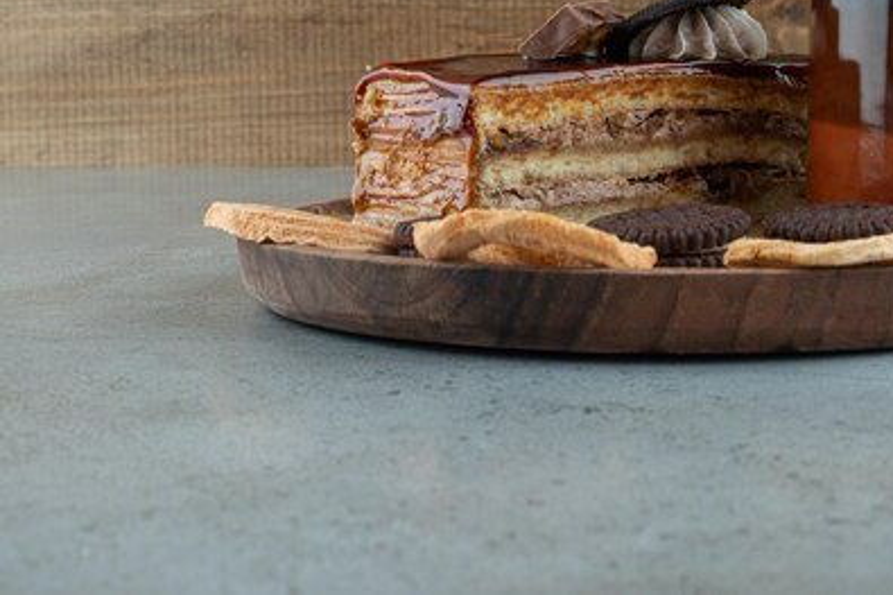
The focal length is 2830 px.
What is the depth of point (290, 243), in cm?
77.3
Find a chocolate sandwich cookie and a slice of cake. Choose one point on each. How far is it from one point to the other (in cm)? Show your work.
Chocolate sandwich cookie: at (842, 222), depth ≈ 74.0 cm
Slice of cake: at (588, 118), depth ≈ 86.1 cm
Gap in the image plane ≈ 7.6 cm
Depth gap = 86.1 - 74.0 = 12.1 cm
Distance = √(gap in the image plane² + depth gap²) = √(7.6² + 12.1²) = 14.3 cm
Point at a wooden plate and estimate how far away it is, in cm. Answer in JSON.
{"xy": [692, 297], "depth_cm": 72.1}
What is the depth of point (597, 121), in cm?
86.4
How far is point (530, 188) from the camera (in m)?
0.848
